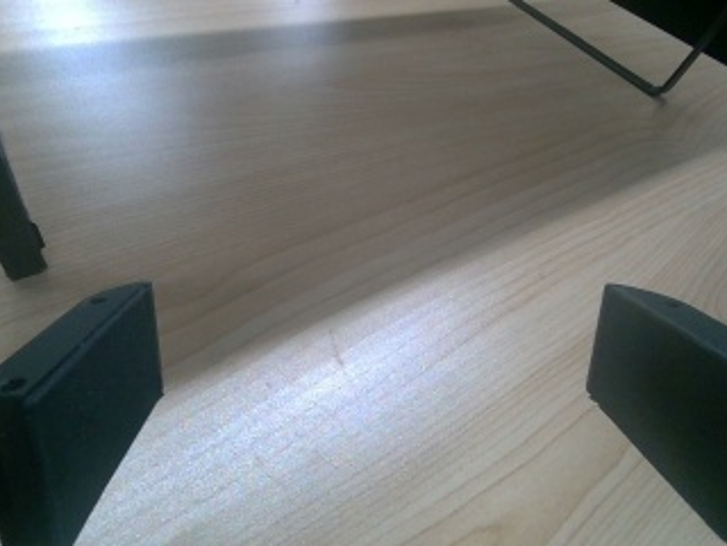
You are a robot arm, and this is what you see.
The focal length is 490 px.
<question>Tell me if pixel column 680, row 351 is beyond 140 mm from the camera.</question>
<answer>no</answer>
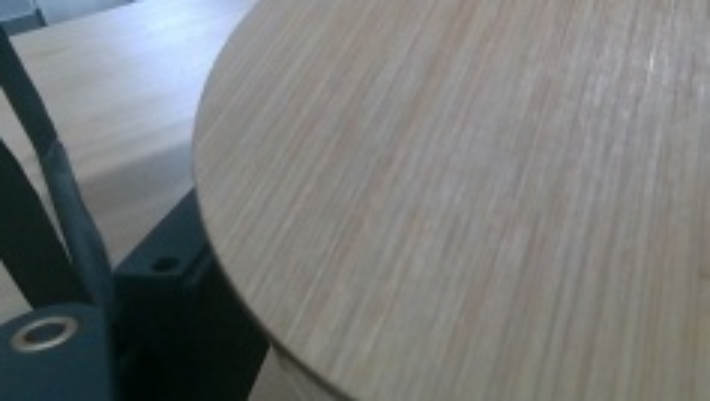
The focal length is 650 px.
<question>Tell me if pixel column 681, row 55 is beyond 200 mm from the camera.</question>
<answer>no</answer>
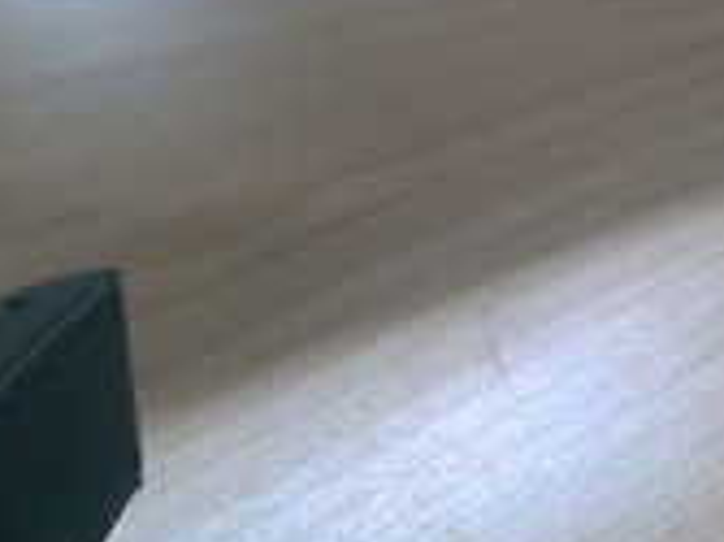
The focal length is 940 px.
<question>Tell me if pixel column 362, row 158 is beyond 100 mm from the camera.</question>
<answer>yes</answer>
